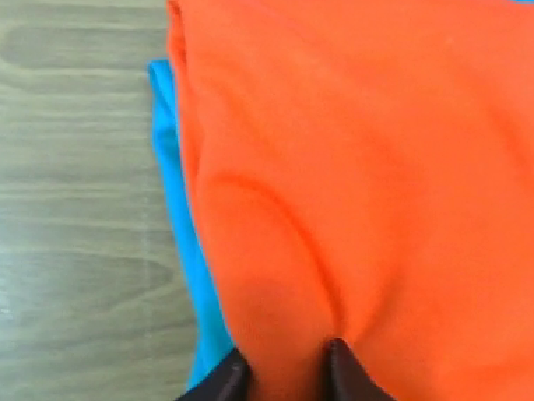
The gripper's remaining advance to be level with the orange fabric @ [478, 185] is 63 mm.
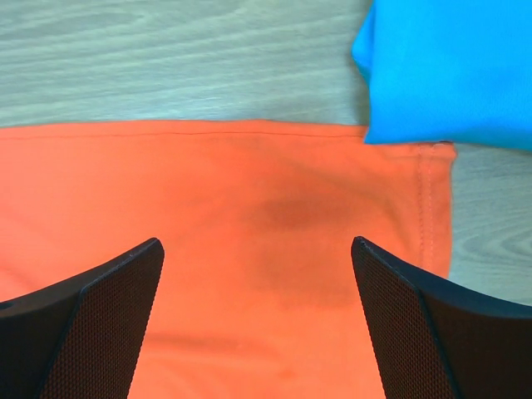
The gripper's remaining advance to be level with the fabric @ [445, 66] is 74 mm.
